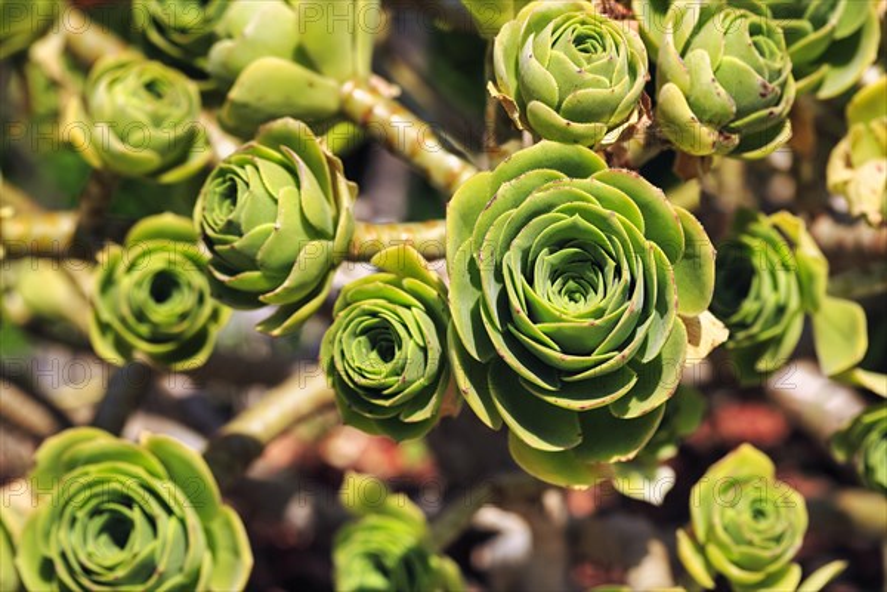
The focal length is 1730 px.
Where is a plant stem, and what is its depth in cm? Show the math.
Location: (405, 135)
Opposite edges: (343, 86), (463, 182)
Size in the image = sqrt((463 - 343)^2 + (182 - 86)^2) = 154 px
Physical size: about 5.7 cm
Depth = focal length * physical size / size in the image = 1730 * 5.7 / 154 = 64.0 cm
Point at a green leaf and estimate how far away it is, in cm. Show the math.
Location: (838, 335)
Opposite edges: (837, 373), (838, 298)
Size in the image = sqrt((838 - 837)^2 + (373 - 298)^2) = 75 px
Physical size: about 2.8 cm
Depth = focal length * physical size / size in the image = 1730 * 2.8 / 75 = 64.6 cm
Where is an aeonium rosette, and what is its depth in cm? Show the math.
Location: (571, 305)
Opposite edges: (562, 145), (580, 483)
Size in the image = sqrt((580 - 562)^2 + (483 - 145)^2) = 338 px
Physical size: about 10.7 cm
Depth = focal length * physical size / size in the image = 1730 * 10.7 / 338 = 54.8 cm
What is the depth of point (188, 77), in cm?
69.7
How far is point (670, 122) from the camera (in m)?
0.573
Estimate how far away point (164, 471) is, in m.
0.630
